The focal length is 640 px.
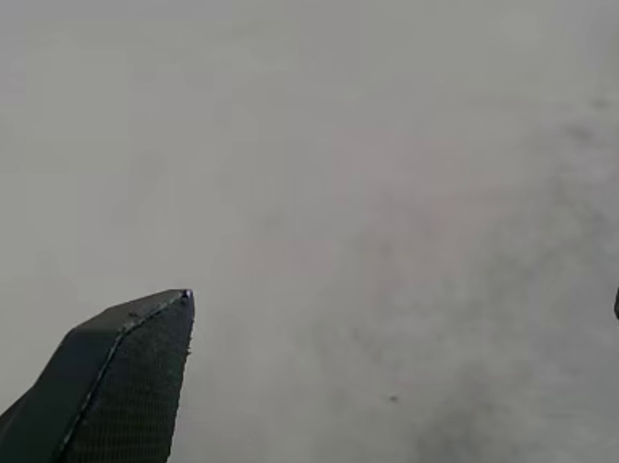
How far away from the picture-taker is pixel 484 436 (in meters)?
0.139

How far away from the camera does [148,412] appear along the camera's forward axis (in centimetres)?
8.1

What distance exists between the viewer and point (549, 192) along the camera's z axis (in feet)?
0.625

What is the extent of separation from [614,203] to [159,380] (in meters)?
0.153

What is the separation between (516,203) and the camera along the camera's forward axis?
0.188 meters

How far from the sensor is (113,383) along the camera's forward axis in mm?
70

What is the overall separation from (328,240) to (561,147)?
0.085 metres

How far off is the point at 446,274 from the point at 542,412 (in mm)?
45

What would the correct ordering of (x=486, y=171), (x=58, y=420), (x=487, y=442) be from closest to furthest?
(x=58, y=420) < (x=487, y=442) < (x=486, y=171)

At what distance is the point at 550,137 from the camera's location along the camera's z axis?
20.6 cm

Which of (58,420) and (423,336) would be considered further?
(423,336)

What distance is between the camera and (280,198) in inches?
7.37

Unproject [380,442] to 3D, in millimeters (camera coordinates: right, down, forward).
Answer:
(16, 48, 140)

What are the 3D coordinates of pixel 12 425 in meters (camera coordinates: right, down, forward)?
(-0.030, 0.020, 0.064)

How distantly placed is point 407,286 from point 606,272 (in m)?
0.056

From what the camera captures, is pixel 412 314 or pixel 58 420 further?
pixel 412 314

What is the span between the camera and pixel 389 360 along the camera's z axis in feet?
0.505

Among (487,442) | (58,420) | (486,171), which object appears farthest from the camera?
(486,171)

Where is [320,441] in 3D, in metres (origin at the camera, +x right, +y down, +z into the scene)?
(0.003, 0.047, 0.140)

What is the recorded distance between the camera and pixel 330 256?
0.174 meters

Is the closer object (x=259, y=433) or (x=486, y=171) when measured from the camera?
(x=259, y=433)

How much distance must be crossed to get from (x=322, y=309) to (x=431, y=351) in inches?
1.17
